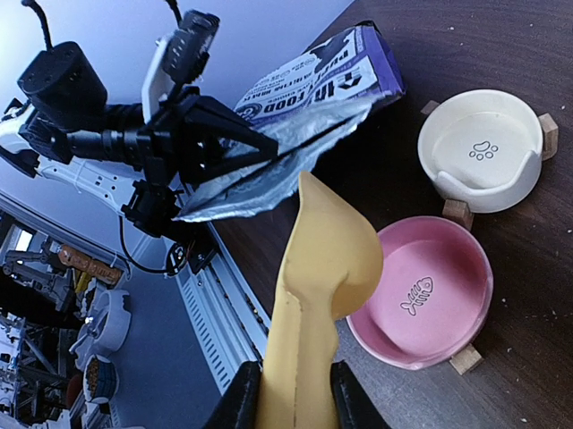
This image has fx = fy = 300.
- What depth does the camera see pixel column 414, row 117 at? Use a full sentence.
- From the viewpoint of this photo, pixel column 414, row 117 is 36.8 cm away.
- Which has the larger depth value, pixel column 380, row 150 or pixel column 344, row 100? Use a full sentence.
- Between pixel column 380, row 150 and pixel column 344, row 100, the object deeper in the scene is pixel column 380, row 150.
- Please report the distance between the lens and pixel column 330, row 323. Use a full sentence.
- The estimated depth of pixel column 330, row 323 from the camera is 9.7 cm.
- What's the range from the camera to pixel column 454, row 119? Use a full sentence.
- From the lens, pixel column 454, row 119 is about 29.3 cm away.
- Do you think pixel column 72, row 59 or pixel column 80, row 150 is closer to the camera? Use a full sentence.
- In the depth comparison of pixel column 72, row 59 and pixel column 80, row 150, the closer one is pixel column 72, row 59.
